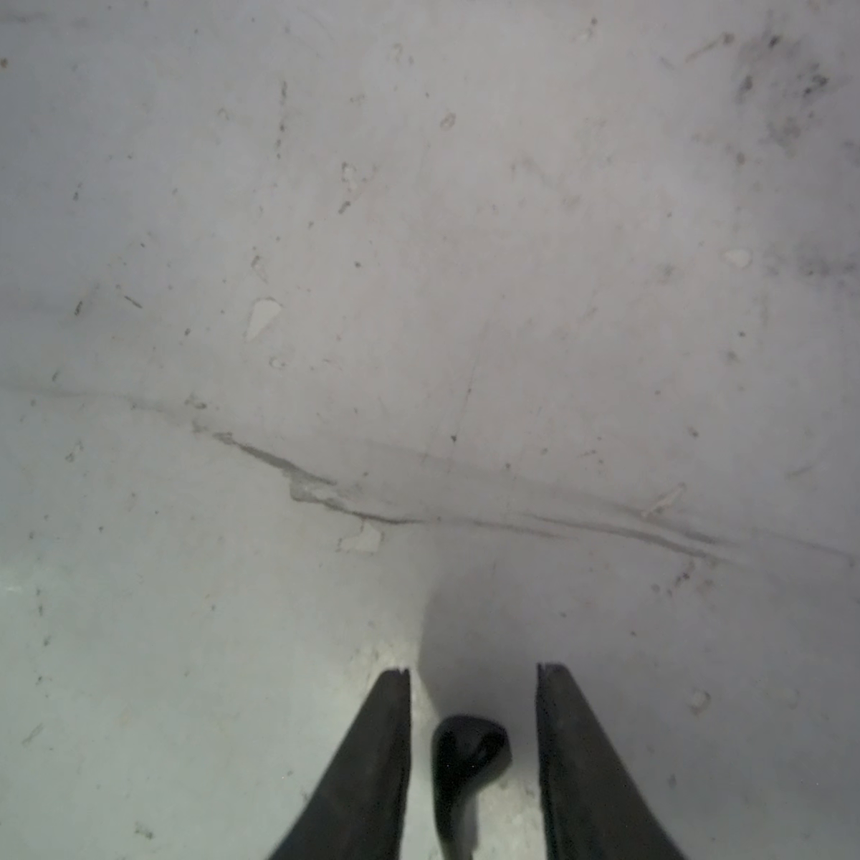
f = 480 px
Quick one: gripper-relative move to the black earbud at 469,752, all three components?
0.0 centimeters left, 1.8 centimeters down and 0.0 centimeters forward
